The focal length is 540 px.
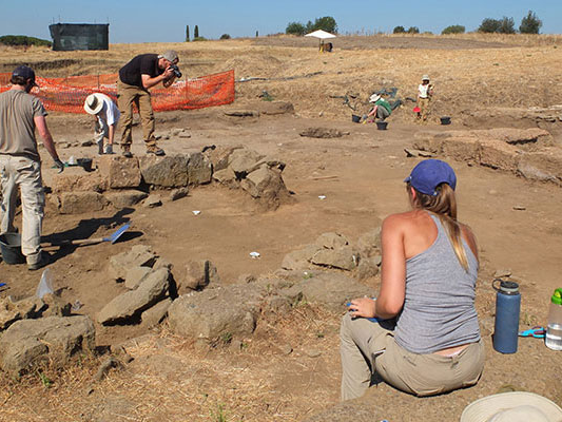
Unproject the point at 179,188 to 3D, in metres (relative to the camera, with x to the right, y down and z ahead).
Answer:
(-1.75, -0.39, 9.19)

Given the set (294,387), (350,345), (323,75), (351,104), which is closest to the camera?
(350,345)

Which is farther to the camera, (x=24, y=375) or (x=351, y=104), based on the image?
(x=351, y=104)

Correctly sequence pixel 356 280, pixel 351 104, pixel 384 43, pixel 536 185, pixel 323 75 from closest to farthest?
pixel 356 280 → pixel 536 185 → pixel 351 104 → pixel 323 75 → pixel 384 43

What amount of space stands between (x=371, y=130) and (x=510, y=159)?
650 cm

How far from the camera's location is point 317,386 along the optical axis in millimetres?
3797

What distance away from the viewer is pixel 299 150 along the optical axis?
1298 centimetres

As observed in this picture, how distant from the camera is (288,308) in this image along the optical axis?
15.5 ft

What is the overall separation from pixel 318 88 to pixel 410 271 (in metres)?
19.3

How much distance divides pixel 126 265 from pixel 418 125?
13698 mm

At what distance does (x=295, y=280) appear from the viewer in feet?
17.8

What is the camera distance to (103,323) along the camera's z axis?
4974 millimetres

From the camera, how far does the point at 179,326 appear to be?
4.42 m

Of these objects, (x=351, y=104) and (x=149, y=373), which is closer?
(x=149, y=373)

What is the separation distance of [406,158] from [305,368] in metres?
8.58

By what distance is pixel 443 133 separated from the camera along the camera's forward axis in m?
12.3

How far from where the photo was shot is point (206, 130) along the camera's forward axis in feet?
52.6

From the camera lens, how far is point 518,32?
205ft

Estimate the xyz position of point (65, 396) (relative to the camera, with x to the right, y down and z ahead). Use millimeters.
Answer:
(-1439, 1238, 3517)

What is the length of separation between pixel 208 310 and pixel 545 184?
298 inches

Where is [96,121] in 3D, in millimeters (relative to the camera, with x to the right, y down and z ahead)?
(-3992, -1928, 11404)

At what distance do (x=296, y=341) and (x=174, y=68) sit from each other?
6428mm

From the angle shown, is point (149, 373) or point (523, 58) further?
point (523, 58)
